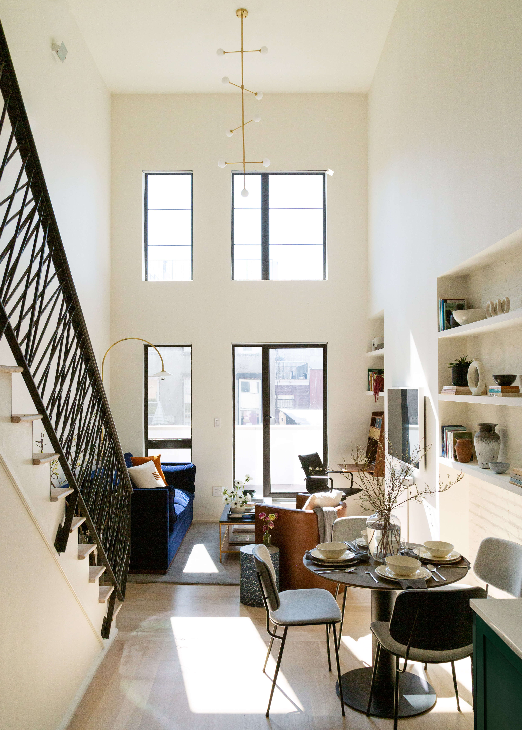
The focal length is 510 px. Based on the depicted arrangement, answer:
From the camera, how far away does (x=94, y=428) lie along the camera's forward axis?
3545 millimetres

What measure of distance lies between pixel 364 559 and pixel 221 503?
4.12 metres

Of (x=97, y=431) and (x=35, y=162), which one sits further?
(x=97, y=431)

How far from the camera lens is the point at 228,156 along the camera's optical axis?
23.2 feet

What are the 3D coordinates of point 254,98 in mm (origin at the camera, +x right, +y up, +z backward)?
(-88, 3647, -7008)

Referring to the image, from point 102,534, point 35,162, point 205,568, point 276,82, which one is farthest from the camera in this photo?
point 276,82

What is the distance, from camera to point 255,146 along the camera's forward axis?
7.04 meters

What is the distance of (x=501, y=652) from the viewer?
1696mm

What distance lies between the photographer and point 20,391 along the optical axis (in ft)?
14.2

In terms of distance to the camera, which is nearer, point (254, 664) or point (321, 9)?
point (254, 664)

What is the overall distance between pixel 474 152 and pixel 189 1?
148 inches

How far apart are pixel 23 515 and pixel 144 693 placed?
146cm

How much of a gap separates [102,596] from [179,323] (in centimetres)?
422

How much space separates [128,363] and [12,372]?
469cm

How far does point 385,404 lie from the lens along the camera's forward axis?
19.1 feet

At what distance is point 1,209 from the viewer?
13.3ft

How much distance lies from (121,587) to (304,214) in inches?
212

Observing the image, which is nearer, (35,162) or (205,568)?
(35,162)

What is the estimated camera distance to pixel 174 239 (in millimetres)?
7188

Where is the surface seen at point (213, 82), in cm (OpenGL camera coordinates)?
(-62, 375, -680)

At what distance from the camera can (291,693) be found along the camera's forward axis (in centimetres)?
301

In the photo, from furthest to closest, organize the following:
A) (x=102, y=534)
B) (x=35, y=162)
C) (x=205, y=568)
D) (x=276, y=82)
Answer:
(x=276, y=82) > (x=205, y=568) > (x=102, y=534) > (x=35, y=162)

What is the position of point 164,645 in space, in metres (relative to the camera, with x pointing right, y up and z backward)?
(-0.67, -1.95, -3.57)
